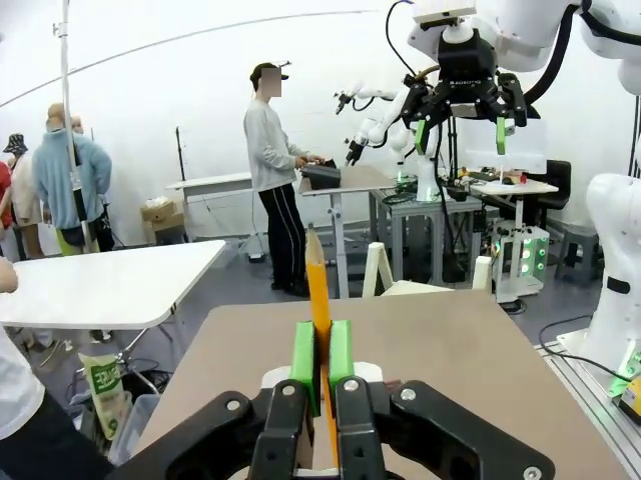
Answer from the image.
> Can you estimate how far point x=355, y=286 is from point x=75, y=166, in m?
2.12
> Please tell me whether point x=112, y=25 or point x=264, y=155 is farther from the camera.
point x=112, y=25
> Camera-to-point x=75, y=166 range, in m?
1.47
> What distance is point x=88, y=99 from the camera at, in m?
3.60
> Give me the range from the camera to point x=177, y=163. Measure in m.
3.89
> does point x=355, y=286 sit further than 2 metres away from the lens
yes
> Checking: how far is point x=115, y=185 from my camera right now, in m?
3.94
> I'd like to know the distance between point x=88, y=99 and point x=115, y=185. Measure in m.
1.18
